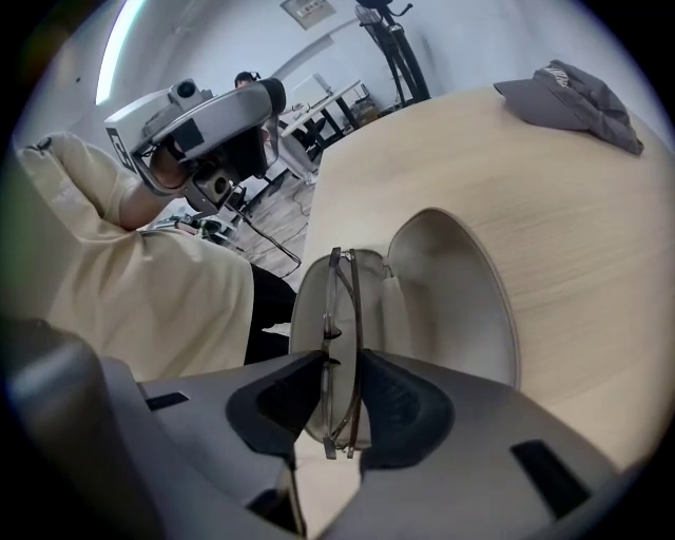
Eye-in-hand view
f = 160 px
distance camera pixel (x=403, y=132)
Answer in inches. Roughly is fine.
9 inches.
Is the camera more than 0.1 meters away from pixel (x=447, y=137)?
Yes.
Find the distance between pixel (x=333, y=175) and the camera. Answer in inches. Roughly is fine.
12 inches.
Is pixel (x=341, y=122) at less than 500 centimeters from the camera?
Yes.
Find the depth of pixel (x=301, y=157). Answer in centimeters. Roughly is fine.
175 centimeters.
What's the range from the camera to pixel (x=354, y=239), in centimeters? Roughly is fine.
21 centimeters.
